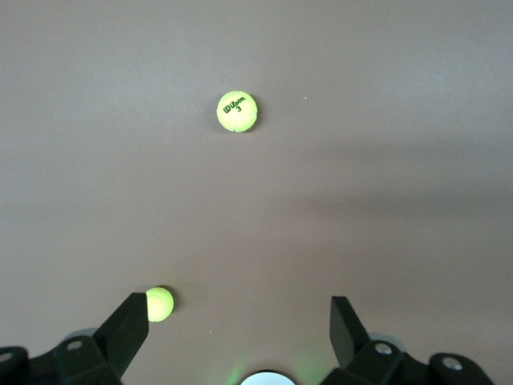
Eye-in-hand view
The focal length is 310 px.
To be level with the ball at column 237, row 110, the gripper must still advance 35.7 cm.
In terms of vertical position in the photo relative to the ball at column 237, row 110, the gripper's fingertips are further down.
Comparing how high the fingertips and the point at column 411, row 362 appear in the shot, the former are higher.
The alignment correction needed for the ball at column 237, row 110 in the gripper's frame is 2.5 cm left and 17.1 cm up.
